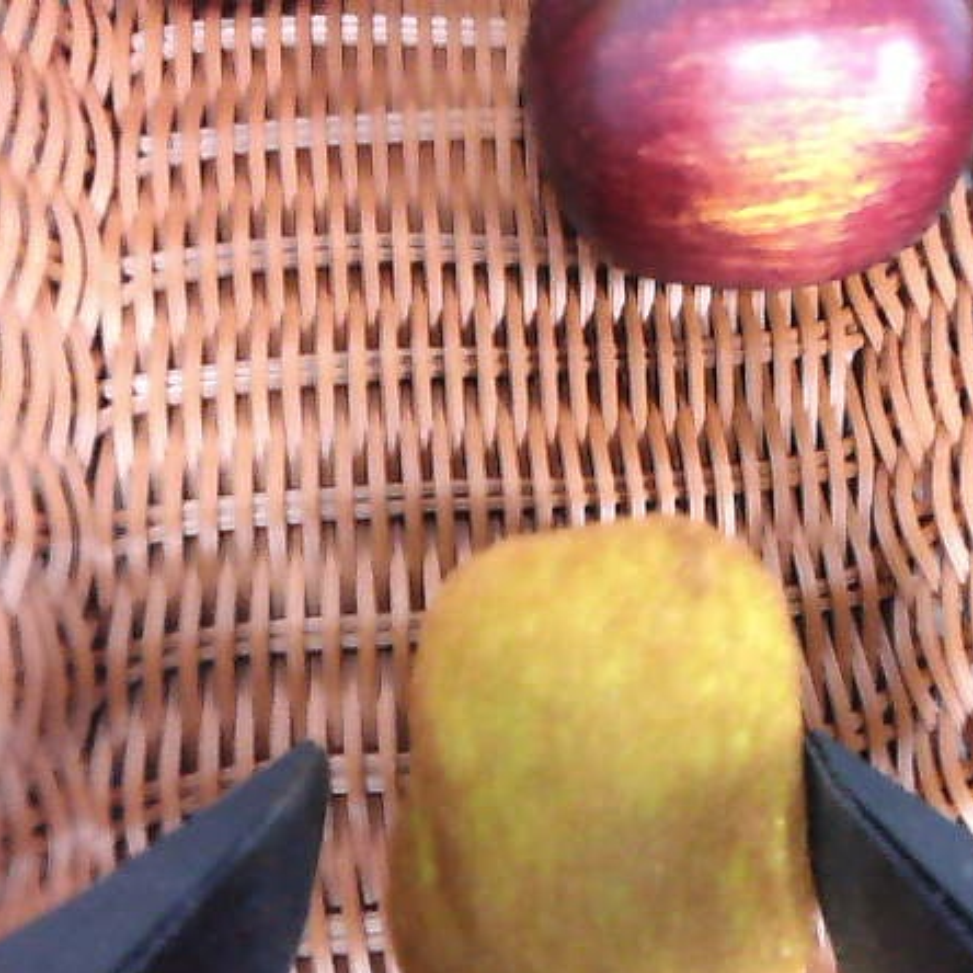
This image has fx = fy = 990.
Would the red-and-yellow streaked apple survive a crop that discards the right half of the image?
no
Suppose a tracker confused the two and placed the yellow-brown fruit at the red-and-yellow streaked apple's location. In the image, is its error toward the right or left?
right
